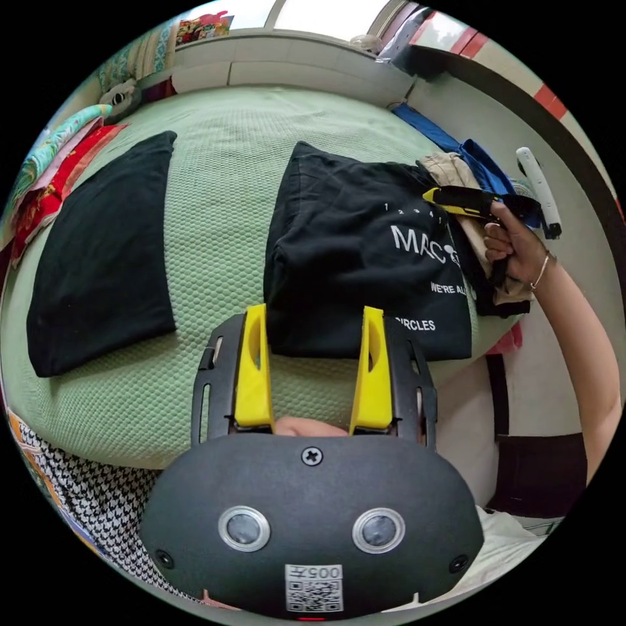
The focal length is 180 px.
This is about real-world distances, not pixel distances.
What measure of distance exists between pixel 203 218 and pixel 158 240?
67 mm

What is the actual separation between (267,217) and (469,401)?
150.9cm

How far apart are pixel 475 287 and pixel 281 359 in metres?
0.380

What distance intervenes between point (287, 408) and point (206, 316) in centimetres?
13.0

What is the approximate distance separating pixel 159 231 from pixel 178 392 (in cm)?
20.2

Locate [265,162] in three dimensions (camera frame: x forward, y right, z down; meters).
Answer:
(0.235, -0.083, -0.258)

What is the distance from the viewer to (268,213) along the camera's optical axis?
0.217 metres

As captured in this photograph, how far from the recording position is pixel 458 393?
91.8 centimetres

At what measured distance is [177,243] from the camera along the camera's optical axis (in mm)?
182

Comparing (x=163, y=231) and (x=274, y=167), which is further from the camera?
(x=274, y=167)

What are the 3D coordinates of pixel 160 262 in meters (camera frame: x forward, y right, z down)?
(0.169, -0.188, -0.067)

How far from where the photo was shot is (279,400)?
177mm

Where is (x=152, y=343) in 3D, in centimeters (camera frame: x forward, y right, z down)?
(15.3, -17.9, 2.9)

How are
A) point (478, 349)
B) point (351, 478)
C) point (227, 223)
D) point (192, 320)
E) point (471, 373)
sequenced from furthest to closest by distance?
point (471, 373), point (478, 349), point (227, 223), point (192, 320), point (351, 478)

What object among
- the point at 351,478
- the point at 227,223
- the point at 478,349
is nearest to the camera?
the point at 351,478

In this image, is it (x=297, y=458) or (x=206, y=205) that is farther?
(x=206, y=205)

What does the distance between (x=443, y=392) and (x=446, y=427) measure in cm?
24.2

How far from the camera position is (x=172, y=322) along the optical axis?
6.44 inches

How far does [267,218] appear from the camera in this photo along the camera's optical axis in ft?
0.705

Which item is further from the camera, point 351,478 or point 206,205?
point 206,205

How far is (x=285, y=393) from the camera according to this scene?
0.180 metres

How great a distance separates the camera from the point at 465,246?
0.288 m

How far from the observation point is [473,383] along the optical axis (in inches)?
37.87
